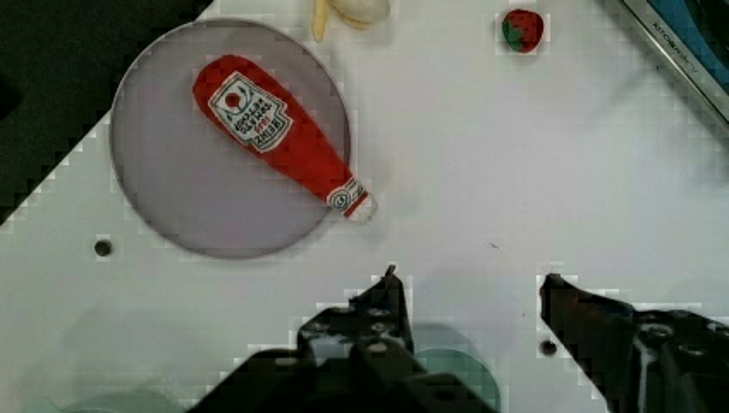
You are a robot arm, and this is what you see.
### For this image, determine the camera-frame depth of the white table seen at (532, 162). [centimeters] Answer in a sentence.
From the lens, the white table seen at (532, 162) is about 55.6cm away.

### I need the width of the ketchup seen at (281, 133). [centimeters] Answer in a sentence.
The width across the ketchup seen at (281, 133) works out to 5.9cm.

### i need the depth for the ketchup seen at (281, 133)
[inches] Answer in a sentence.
The ketchup seen at (281, 133) appears at a camera distance of 19.6in.

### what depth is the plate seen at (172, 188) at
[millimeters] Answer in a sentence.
Along the camera's viewing axis, the plate seen at (172, 188) is 522mm out.

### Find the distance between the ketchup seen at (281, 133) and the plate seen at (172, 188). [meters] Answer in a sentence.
Going straight from the ketchup seen at (281, 133) to the plate seen at (172, 188) covers 0.123m.

